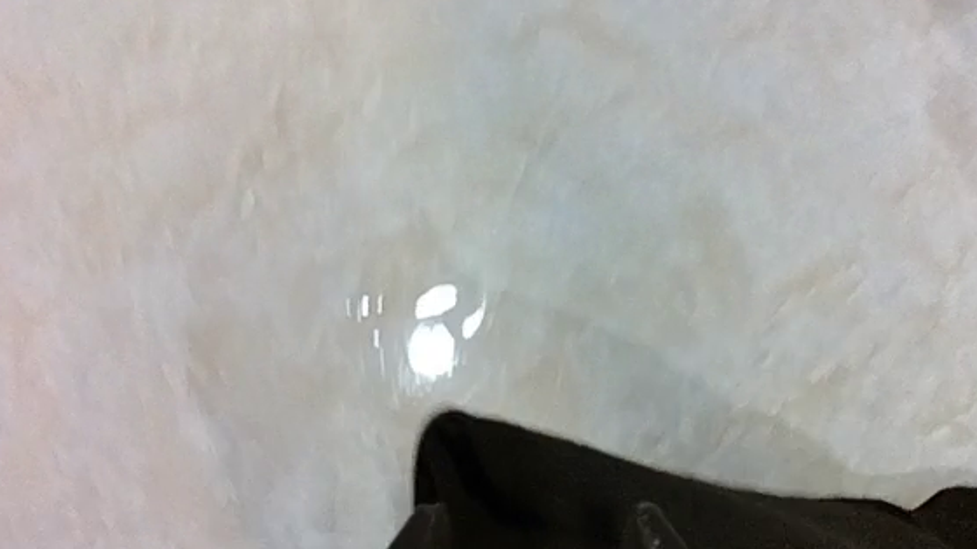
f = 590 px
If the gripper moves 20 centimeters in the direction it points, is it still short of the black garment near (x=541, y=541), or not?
No.
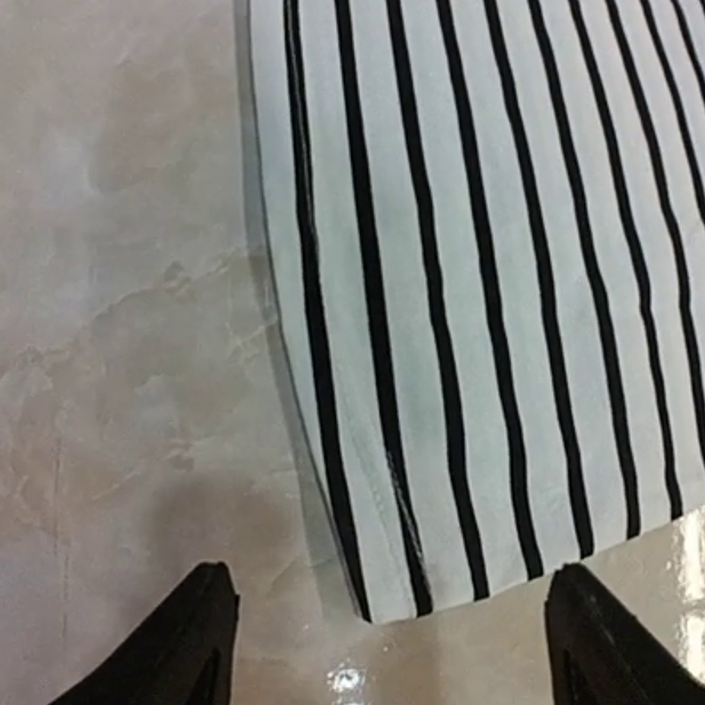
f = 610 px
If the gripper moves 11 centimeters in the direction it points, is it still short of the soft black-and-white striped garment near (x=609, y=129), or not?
Yes.
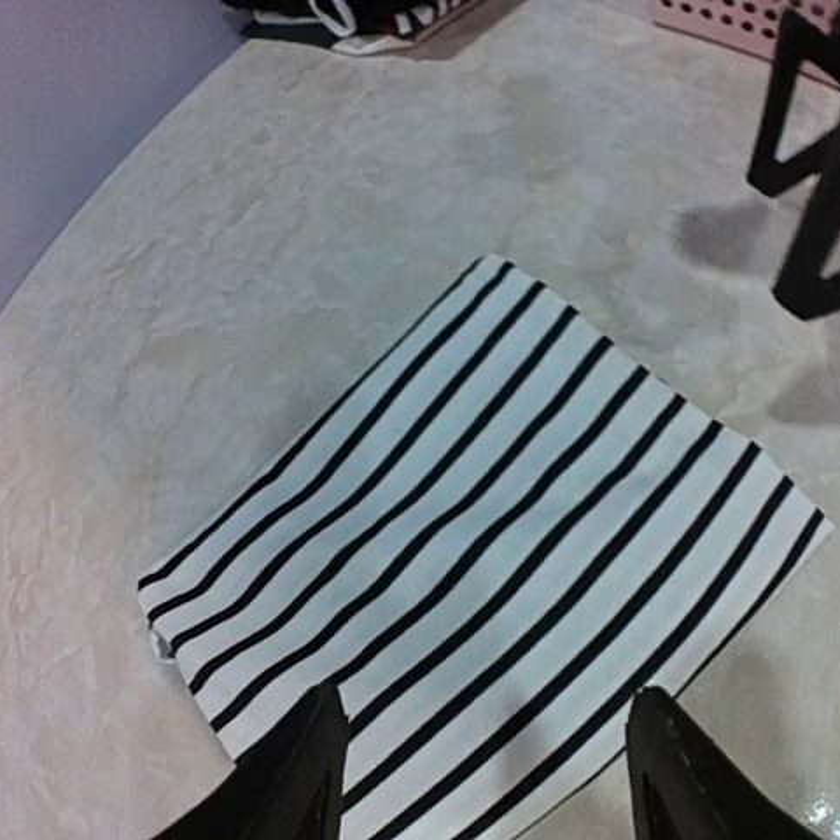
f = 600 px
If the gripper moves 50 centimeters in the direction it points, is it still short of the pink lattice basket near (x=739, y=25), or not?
No.
